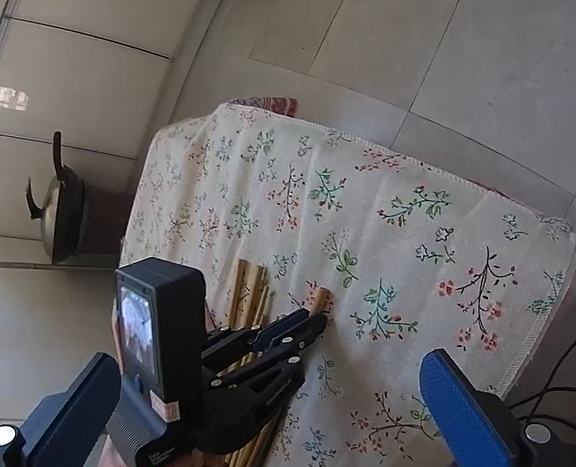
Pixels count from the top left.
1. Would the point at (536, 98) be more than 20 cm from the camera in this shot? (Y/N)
Y
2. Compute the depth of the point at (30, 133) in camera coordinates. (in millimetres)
1053 mm
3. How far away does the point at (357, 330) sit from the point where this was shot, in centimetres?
27.1 cm
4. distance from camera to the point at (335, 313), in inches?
11.6 in
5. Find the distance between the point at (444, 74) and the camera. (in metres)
0.522 m
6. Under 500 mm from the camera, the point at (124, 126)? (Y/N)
N
